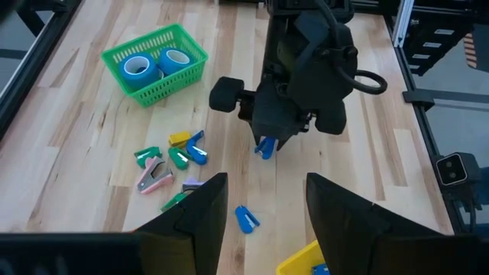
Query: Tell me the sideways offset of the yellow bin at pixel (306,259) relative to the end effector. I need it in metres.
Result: 0.066 m right
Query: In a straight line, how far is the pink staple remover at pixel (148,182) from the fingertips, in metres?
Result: 0.305 m
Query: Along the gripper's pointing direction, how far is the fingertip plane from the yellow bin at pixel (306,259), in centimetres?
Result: 14.4 cm
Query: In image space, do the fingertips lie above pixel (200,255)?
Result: yes
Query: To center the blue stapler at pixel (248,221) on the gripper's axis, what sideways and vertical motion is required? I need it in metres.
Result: 0.007 m left; 0.173 m down
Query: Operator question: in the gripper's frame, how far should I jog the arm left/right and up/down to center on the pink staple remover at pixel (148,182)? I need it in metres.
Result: 0.156 m left; 0.131 m down
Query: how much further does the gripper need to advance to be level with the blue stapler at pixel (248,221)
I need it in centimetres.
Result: 19.3 cm
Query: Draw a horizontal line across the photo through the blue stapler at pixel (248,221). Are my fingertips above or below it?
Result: above
